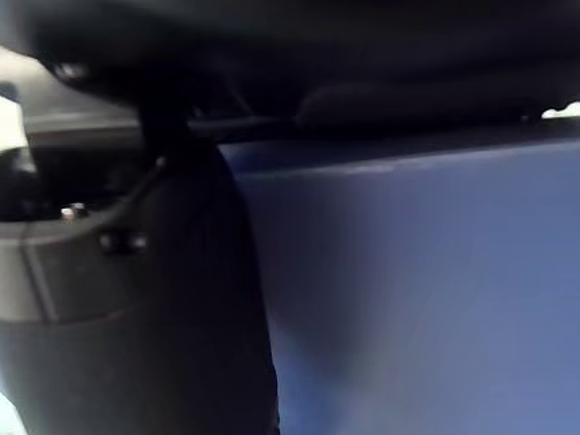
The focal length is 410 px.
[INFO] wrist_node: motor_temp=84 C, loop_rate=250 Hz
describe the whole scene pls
The view is blurry and very close up, with a dark shape across the top and a rounded dark part with small shiny fittings on the left. A smooth, flat surface fills most of the right side. A few bright patches show at the edges.
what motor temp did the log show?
The motor temp was 84 C.
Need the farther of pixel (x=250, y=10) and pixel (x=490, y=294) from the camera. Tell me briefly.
Probably pixel (x=490, y=294).
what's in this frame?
A blurry close-up of dark hardware in front of a flat, plain surface.
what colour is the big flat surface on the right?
It's blue.
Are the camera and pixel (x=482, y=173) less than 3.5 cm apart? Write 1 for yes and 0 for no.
0
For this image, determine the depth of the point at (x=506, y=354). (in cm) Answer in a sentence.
I'd estimate 7.1 cm.
